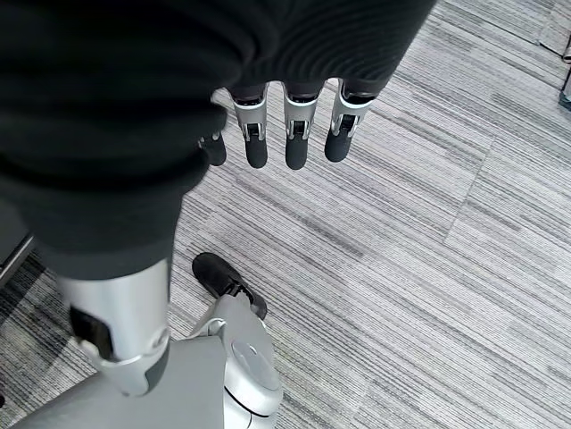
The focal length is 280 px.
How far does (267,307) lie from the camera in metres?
0.572

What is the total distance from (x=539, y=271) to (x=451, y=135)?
0.351m

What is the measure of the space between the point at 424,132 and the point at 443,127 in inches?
1.96

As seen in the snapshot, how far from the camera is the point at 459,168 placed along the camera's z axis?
25.77 inches

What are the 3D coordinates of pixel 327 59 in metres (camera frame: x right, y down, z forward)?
(0.015, -0.046, 0.077)

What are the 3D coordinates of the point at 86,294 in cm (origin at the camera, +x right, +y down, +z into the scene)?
(-5.1, 1.8, 7.8)

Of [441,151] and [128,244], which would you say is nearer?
[128,244]

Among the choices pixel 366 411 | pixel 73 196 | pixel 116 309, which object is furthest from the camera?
pixel 366 411

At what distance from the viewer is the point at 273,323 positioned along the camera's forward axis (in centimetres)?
58.9

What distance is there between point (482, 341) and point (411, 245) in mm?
230

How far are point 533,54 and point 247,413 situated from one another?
1040mm

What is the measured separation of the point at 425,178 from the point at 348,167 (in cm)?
17.6

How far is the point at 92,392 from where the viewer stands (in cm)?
12.8

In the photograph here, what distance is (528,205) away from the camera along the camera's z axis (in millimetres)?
629

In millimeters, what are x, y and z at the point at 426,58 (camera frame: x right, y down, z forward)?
(399, -435, 723)

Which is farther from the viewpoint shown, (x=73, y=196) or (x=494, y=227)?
(x=494, y=227)

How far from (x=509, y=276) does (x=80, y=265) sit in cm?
76.7

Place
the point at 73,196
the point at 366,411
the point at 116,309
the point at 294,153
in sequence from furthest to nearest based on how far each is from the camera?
the point at 366,411 > the point at 294,153 > the point at 116,309 > the point at 73,196

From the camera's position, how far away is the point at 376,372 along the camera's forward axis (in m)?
0.564

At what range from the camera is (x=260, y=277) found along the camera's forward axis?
2.003ft

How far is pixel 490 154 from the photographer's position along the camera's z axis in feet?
2.163

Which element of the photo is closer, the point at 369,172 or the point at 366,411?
the point at 366,411

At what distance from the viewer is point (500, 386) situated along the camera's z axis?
0.548 m
